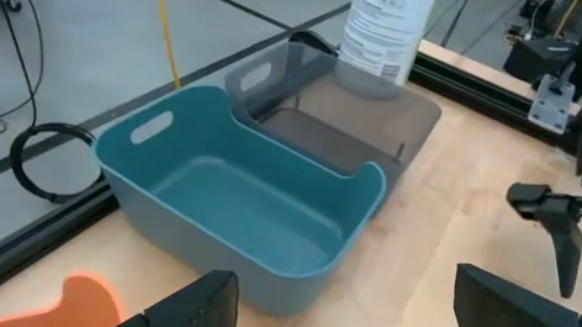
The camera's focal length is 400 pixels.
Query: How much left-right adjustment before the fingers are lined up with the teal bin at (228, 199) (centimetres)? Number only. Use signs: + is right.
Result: -8.6
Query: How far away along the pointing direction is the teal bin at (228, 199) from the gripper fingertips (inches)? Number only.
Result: 10.3
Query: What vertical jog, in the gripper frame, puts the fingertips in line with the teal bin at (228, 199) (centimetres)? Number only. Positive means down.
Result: 6.6
